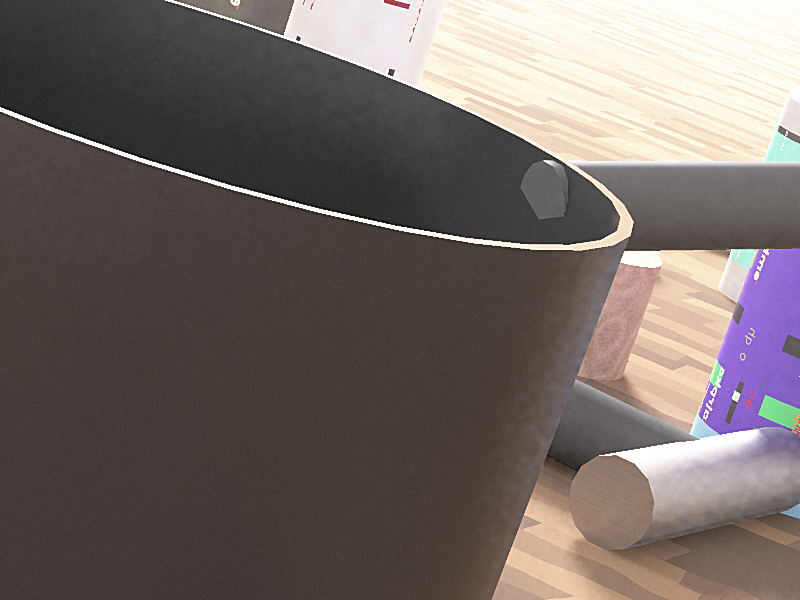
In the actual world, the spot at (350, 287) is how far from the spot at (343, 458)?
0.036 m

How far into the scene is the spot at (310, 180), counting from the camera?
0.683 m

Next, the distance between the spot at (310, 180) and the spot at (795, 256).
0.211 m

What's the camera's distance to the spot at (757, 242)?
0.660 m

